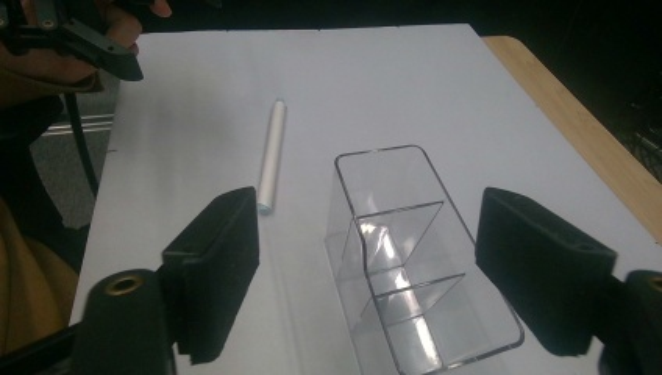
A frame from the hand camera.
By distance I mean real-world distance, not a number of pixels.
Q1. What's the spatial distance between the spot at pixel (303, 333) and the spot at pixel (92, 228)?
A1. Roughly 19.3 cm.

Q2. Give me the range from the camera to the spot at pixel (92, 228).
A2. Around 27.7 cm.

Q3. depth of the spot at pixel (578, 86)
A3. Depth: 141.5 cm.

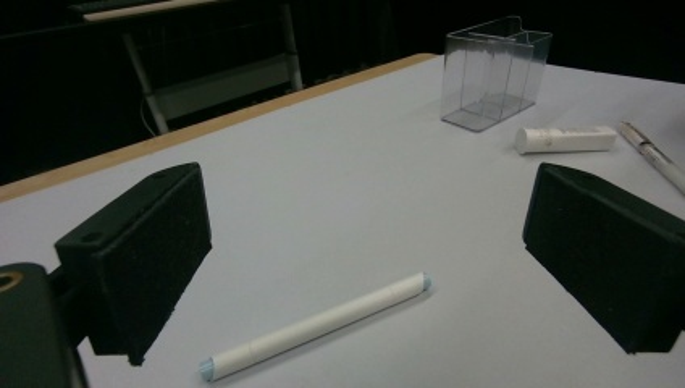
Q4. What's the spatial distance between the spot at pixel (50, 71) and the spot at pixel (212, 209)?
A4. Roughly 170.4 cm.

Q5. Give me the range from the camera to the spot at pixel (167, 33).
A5. Around 178.1 cm.

Q6. depth of the spot at pixel (126, 81)
A6. Depth: 162.8 cm.

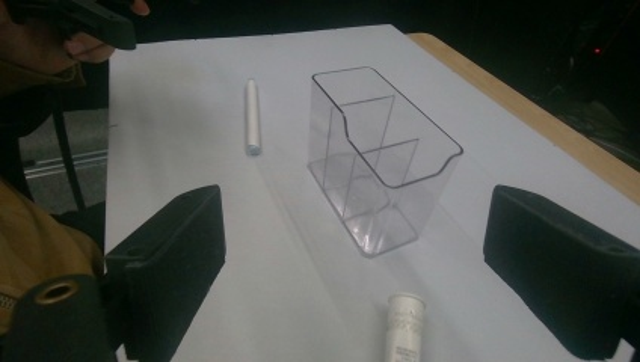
Q7. What's the spatial distance between the spot at pixel (340, 217) and the spot at pixel (400, 294)?
A7. Roughly 9.5 cm.

Q8. Give me the range from the camera to the spot at pixel (340, 217).
A8. Around 30.2 cm.

Q9. depth of the spot at pixel (163, 100)
A9. Depth: 41.0 cm.

